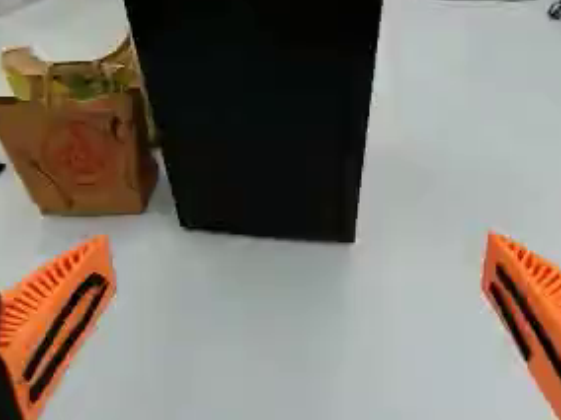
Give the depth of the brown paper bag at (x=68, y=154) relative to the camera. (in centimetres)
117.2 cm
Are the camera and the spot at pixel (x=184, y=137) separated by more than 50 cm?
yes
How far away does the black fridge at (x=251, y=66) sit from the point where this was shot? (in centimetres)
83.4 cm
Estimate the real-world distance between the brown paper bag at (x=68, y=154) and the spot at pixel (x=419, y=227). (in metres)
0.903 m
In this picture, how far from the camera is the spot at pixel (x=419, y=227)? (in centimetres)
121.2 cm
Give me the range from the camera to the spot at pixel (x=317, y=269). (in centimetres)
113.9 cm
